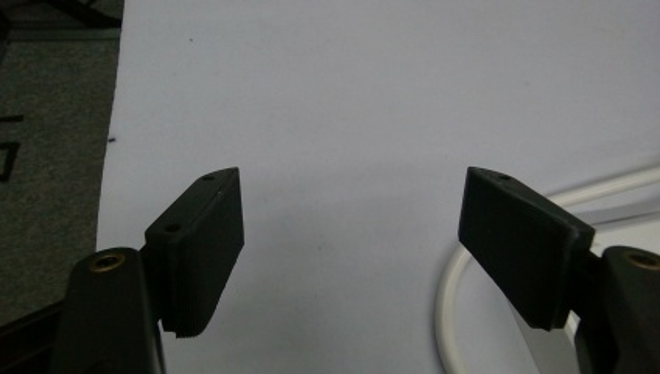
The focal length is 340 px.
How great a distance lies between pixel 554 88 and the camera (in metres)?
0.223

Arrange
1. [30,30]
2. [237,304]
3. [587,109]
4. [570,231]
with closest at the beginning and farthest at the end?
[570,231]
[237,304]
[587,109]
[30,30]

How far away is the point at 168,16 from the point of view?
21.2 cm

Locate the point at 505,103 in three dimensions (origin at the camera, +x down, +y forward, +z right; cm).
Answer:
(-5.2, 21.0, 10.9)

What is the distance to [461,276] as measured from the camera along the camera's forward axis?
0.496 ft

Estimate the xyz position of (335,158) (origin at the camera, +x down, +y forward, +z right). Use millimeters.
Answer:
(-15, 175, 3)

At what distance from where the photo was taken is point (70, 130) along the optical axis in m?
0.986

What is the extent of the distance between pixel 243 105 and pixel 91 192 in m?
0.932

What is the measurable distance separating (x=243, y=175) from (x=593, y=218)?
0.597ft

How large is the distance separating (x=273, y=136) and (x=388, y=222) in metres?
0.074

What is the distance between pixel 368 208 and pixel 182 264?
0.106 m

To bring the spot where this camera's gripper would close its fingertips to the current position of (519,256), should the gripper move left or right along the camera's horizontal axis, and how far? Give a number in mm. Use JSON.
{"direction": "right", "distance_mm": 37}

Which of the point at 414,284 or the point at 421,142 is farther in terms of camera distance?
the point at 421,142

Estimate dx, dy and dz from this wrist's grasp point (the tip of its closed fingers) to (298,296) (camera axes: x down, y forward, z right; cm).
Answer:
(3.8, 2.6, -2.3)

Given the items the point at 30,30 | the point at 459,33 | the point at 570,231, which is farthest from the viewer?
the point at 30,30

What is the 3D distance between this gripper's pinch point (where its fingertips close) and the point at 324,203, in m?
0.050

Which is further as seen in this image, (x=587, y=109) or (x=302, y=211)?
(x=587, y=109)

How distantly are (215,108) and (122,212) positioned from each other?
0.229 feet

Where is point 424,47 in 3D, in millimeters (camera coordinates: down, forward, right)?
(-94, 227, 63)

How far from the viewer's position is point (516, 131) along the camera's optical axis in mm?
199

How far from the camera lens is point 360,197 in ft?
0.543

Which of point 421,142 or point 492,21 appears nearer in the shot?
point 421,142

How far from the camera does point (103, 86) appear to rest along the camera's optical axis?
42.35 inches

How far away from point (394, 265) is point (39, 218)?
1042mm

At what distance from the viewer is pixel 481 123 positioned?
0.199 m

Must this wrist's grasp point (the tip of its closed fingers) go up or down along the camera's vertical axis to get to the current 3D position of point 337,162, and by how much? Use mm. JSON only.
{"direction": "up", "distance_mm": 20}

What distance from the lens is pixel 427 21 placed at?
0.242m
